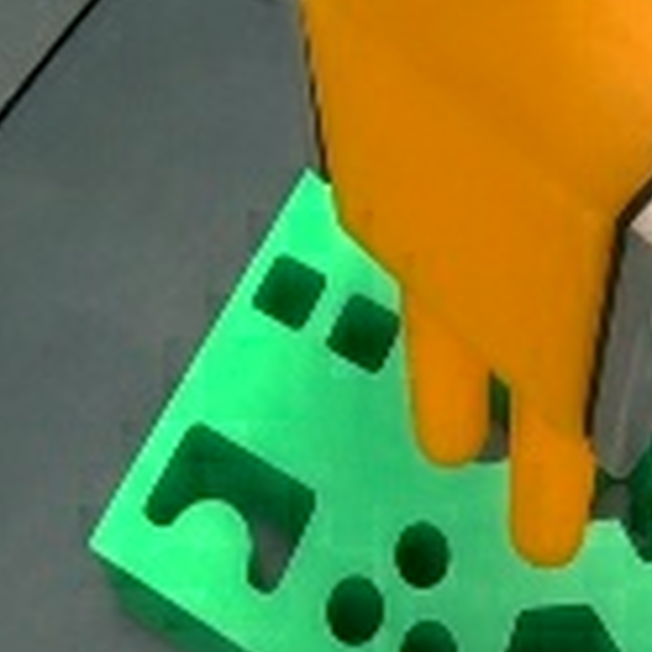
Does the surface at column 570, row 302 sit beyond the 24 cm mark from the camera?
no
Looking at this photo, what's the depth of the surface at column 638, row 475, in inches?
14.1 in
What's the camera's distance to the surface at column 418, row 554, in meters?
0.341 m
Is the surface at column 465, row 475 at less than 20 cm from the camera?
no
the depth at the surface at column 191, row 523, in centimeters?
33.3 cm
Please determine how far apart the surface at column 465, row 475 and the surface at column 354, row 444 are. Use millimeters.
47 mm
